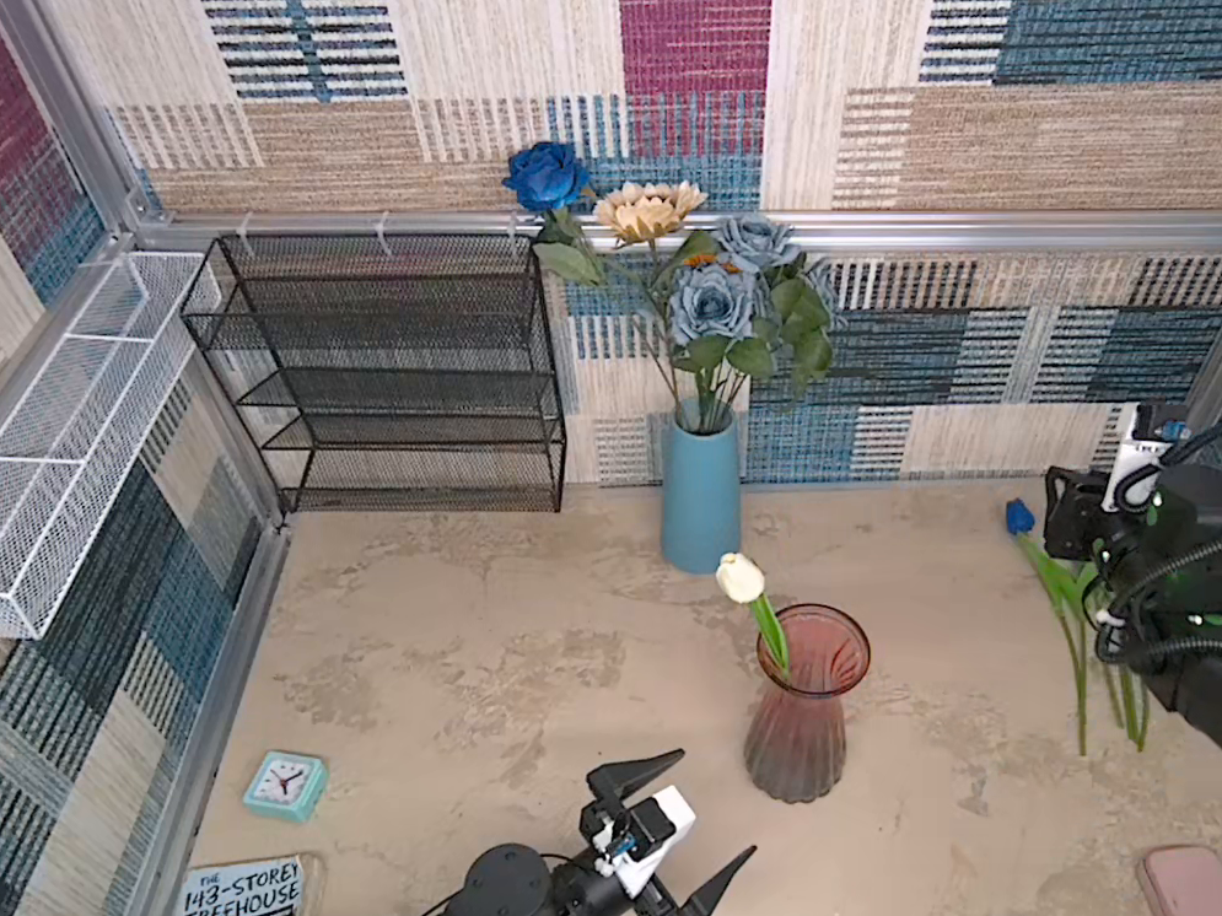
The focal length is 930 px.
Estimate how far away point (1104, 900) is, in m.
0.892
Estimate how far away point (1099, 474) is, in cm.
87.0
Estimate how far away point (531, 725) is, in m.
1.010
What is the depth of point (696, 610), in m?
1.114
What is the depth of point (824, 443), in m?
1.244
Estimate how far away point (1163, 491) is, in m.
0.681
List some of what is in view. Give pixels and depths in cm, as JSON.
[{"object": "black wire shelf rack", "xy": [372, 373], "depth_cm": 112.9}]
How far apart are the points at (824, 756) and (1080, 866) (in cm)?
26.9
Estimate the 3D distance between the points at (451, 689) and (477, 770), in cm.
10.5
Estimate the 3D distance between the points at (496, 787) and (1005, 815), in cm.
52.4
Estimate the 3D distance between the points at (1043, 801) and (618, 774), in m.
0.486
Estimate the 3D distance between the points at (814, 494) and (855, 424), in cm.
10.9
